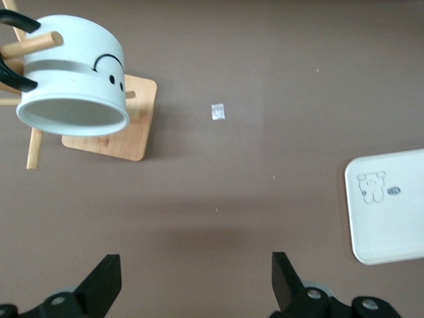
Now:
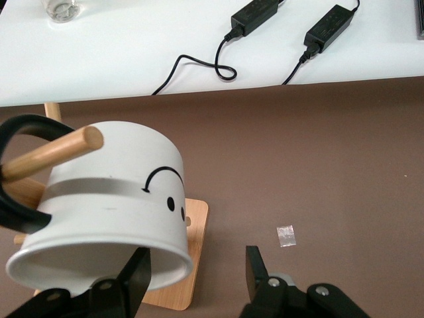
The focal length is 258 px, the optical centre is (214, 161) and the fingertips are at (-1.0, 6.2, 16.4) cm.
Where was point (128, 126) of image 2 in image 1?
[77, 21]
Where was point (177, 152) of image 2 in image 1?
[117, 43]
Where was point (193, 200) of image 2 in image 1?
[144, 80]
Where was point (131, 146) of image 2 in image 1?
[81, 37]
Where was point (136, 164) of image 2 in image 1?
[86, 51]
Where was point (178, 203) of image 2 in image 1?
[117, 79]
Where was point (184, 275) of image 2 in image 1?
[125, 125]
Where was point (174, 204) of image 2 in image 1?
[114, 80]
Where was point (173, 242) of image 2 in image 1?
[114, 102]
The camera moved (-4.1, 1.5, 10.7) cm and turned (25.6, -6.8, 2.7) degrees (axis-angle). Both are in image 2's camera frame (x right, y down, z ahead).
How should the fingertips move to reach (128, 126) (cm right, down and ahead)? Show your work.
Same point in image 1: (77, 21)
Lens distortion: small, but the point shifts too little to triangulate reliably
Depth by eye ≈ 16.2 cm
Right of the camera = (x − centre x) × depth / focal length = (128 − 214) × 16.2 / 258 = -5.4 cm
Down from the camera = (y − centre y) × depth / focal length = (126 − 161) × 16.2 / 258 = -2.2 cm
From the fingertips = (right, down, depth) − fingertips = (-5.4, -2.2, 16.2) − (-1.0, 6.2, 16.4) = (-4.4, -8.4, -0.2) cm
Between the fingers? no
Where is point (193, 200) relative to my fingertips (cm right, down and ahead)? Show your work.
Same point in image 1: (144, 80)
Lens distortion: small
Corrected for the turn = (144, 80) rotated by (-25.6, 6.8, -2.7) degrees = (177, 201)
Disparity in x = 177 − 193 = -16 px
Pixels from centre = 177 − 214 = -37 px
Depth = (focal length × move right − pixels from centre × move ahead) / disparity = (258 × (-4.1) − (-37) × 10.7) / (-16) = (-1057.8 − (-395.9)) / (-16) = -661.9 / (-16) = 41.4 cm
Right of the camera = (x − centre x) × depth / focal length = (193 − 214) × 41.4 / 258 = -3.4 cm
Down from the camera = (y − centre y) × depth / focal length = (200 − 161) × 41.4 / 258 = 6.3 cm
From the fingertips = (right, down, depth) − fingertips = (-3.4, 6.3, 41.4) − (-1.0, 6.2, 16.4) = (-2.4, 0.1, 25.0) cm
Between the fingers? no
